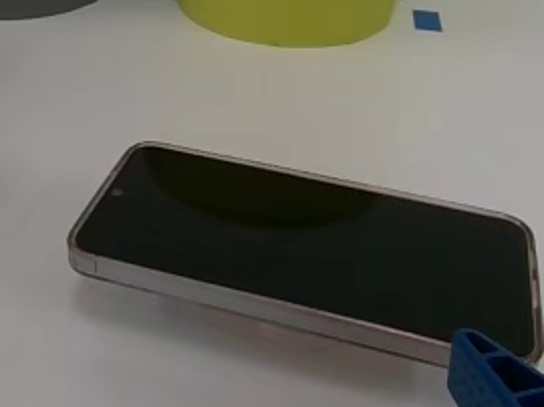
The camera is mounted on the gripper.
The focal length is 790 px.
Lengthwise, the phone @ x=412, y=277 comes in at around 16.1 cm.
The phone @ x=412, y=277 has a depth from the camera of 27.3 cm.
